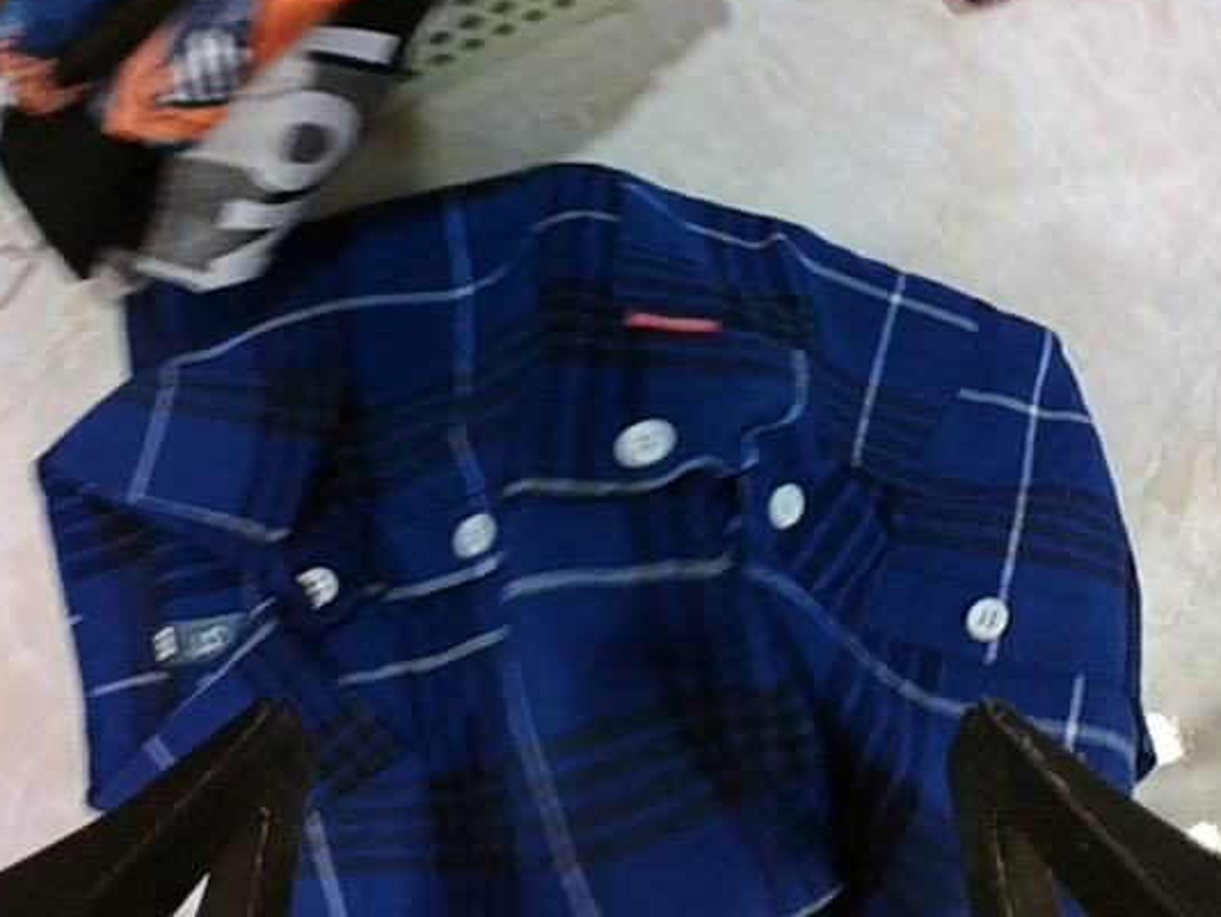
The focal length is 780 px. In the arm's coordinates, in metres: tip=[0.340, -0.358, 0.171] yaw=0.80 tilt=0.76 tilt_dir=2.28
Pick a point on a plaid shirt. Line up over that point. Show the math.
Plaid shirt: at (627, 517)
Spot straight below the gripper: (595, 690)
Offset right in the image ~ 0.007 m
Offset up in the image ~ 0.043 m
Image right, in the arm's axes = (cos(yaw), sin(yaw)) = (cos(0.80), sin(0.80)) = (0.697, 0.717)
Image up, in the arm's axes = (-sin(yaw), cos(yaw)) = (-0.717, 0.697)
Move = offset right * image right + offset up * image up = 0.007 * (0.697, 0.717) + 0.043 * (-0.717, 0.697) = (-0.026, 0.035) m
Goal = tip + move = (0.340, -0.358) + (-0.026, 0.035) = (0.314, -0.323) m
Length of the move = sqrt((-0.026)**2 + 0.035**2) = 0.044 m
Already lined up (within 0.02 m)? 0.044 >= 0.02, so no
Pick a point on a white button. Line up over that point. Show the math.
White button: at (648, 442)
Spot straight below the gripper: (595, 690)
Offset right in the image ~ 0.012 m
Offset up in the image ~ 0.061 m
Image right, in the arm's axes = (cos(yaw), sin(yaw)) = (cos(0.80), sin(0.80)) = (0.697, 0.717)
Image up, in the arm's axes = (-sin(yaw), cos(yaw)) = (-0.717, 0.697)
Move = offset right * image right + offset up * image up = 0.012 * (0.697, 0.717) + 0.061 * (-0.717, 0.697) = (-0.035, 0.051) m
Goal = tip + move = (0.340, -0.358) + (-0.035, 0.051) = (0.305, -0.307) m
Length of the move = sqrt((-0.035)**2 + 0.051**2) = 0.062 m
Already lined up (within 0.02 m)? 0.062 >= 0.02, so no
